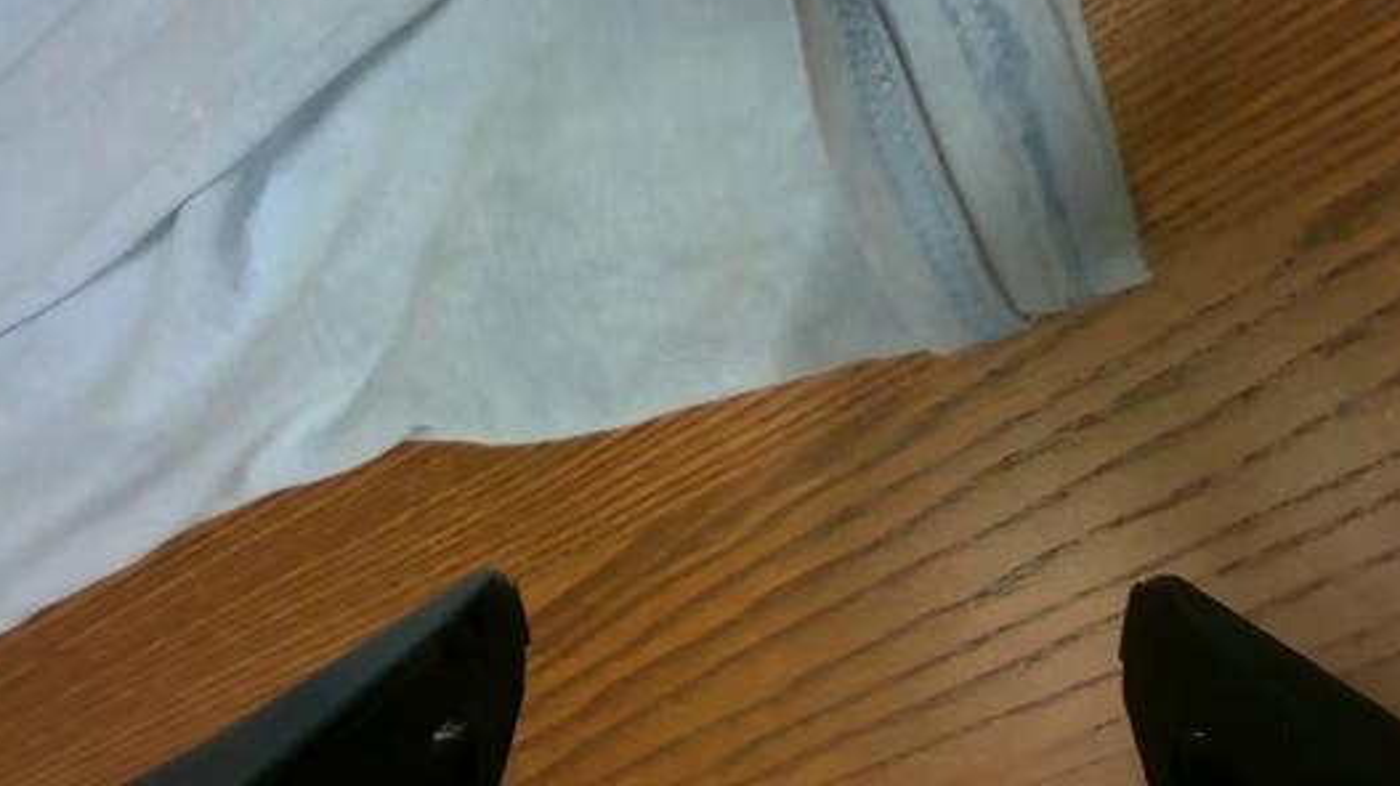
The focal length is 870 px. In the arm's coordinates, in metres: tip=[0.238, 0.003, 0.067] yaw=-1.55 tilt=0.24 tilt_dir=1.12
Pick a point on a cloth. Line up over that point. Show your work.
Cloth: at (524, 134)
Spot straight below the gripper: (908, 360)
Error right in the picture ~ -0.078 m
Error up in the picture ~ 0.041 m
Picture right, in the arm's axes = (cos(yaw), sin(yaw)) = (cos(-1.55), sin(-1.55)) = (0.021, -1.000)
Picture up, in the arm's axes = (-sin(yaw), cos(yaw)) = (1.000, 0.021)
Move = error right * picture right + error up * picture up = -0.078 * (0.021, -1.000) + 0.041 * (1.000, 0.021) = (0.039, 0.079) m
New position = tip + move = (0.238, 0.003) + (0.039, 0.079) = (0.277, 0.082) m
Distance to move = sqrt(0.039**2 + 0.079**2) = 0.088 m
Lined up before moving (within 0.02 m)? 0.088 >= 0.02, so no
